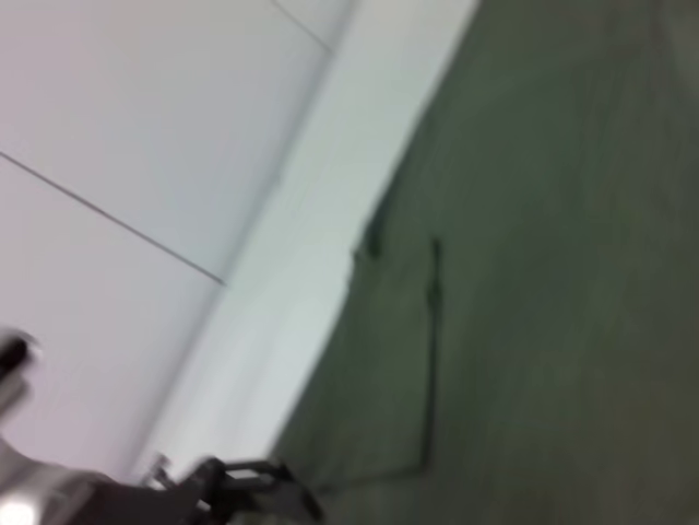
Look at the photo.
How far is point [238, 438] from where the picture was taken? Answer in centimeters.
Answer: I'd estimate 64.3 centimeters.
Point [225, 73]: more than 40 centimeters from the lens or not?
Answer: Yep
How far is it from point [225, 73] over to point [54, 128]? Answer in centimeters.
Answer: They're about 23.8 centimeters apart.
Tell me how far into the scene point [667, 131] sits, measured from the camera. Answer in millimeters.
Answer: That's 373 millimeters.
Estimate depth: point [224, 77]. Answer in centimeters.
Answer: Around 91.9 centimeters.
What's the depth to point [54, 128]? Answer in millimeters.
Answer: That's 805 millimeters.
